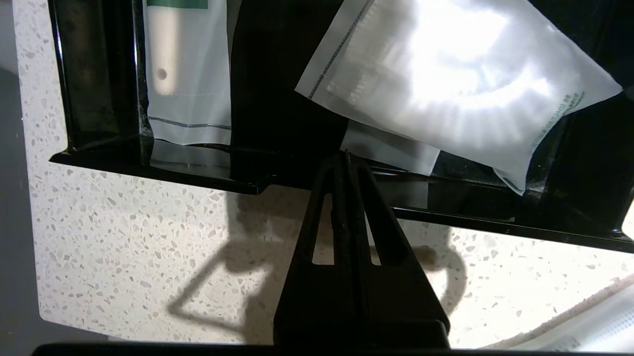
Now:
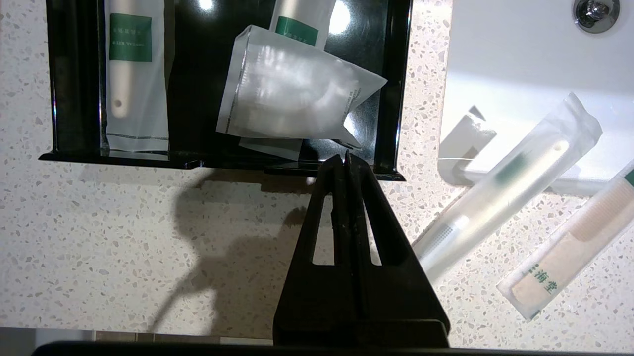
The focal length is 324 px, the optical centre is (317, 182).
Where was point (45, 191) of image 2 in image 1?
[77, 182]
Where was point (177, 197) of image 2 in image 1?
[231, 208]
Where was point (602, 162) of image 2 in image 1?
out of view
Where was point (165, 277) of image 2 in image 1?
[214, 302]
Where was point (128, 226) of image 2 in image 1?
[172, 236]
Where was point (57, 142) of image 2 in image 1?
[73, 136]
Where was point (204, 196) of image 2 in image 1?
[267, 211]
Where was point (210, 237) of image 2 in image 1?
[271, 264]
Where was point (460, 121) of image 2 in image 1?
out of view
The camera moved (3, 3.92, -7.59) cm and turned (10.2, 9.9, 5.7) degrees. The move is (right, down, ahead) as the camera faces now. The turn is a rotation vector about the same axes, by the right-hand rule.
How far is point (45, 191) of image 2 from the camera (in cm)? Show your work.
In image 1: (77, 182)
Lens distortion: small
Corrected for the turn = (77, 182) rotated by (-10.2, -9.9, -5.7) degrees = (-27, 277)
Parallax in y = 277 - 191 = 86 px
Pixels from centre = 277 - 182 = 95 px
Depth = (focal length × move down - pixels from centre × move ahead) / parallax = (324 × 3.92 - 95 × (-7.59)) / 86 = (1270.08 - (-721.05)) / 86 = 1991.13 / 86 = 23.2 cm
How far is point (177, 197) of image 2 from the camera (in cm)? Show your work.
In image 1: (231, 208)
Lens distortion: small
Corrected for the turn = (231, 208) rotated by (-10.2, -9.9, -5.7) degrees = (170, 284)
Parallax in y = 284 - 197 = 87 px
Pixels from centre = 284 - 182 = 102 px
Depth = (focal length × move down - pixels from centre × move ahead) / parallax = (324 × 3.92 - 102 × (-7.59)) / 87 = (1270.08 - (-774.18)) / 87 = 2044.26 / 87 = 23.5 cm
